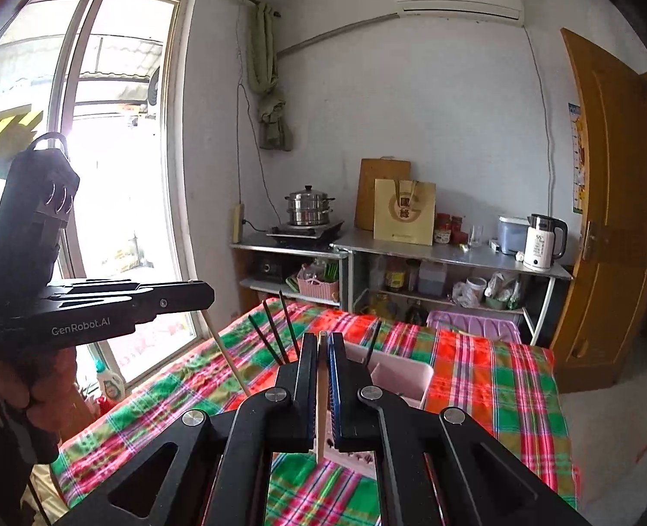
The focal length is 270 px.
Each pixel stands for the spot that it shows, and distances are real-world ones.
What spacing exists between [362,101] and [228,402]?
5.514ft

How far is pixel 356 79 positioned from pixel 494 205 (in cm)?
113.9

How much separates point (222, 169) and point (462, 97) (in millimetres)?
1459

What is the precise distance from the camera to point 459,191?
135.0 cm

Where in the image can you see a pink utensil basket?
[401,376]

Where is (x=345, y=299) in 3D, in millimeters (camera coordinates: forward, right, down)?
(1358, 114, 188)

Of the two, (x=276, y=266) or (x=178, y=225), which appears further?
(x=276, y=266)

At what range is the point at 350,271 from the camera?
4.277 ft

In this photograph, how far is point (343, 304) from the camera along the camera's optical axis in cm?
136.8

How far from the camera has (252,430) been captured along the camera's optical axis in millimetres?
61

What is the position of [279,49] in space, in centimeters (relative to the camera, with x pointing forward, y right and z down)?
(142.9, -30.7, -153.9)

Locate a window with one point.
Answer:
(106, 201)

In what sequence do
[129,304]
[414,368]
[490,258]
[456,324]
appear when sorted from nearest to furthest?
[129,304]
[414,368]
[490,258]
[456,324]

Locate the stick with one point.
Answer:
(229, 356)

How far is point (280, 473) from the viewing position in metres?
0.27

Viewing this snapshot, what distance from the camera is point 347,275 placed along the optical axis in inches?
51.67

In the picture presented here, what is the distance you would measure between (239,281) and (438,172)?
1.39 meters

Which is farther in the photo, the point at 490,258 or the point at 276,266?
the point at 276,266

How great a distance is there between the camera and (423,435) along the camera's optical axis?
0.204 feet

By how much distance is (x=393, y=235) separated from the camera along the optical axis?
1333 millimetres
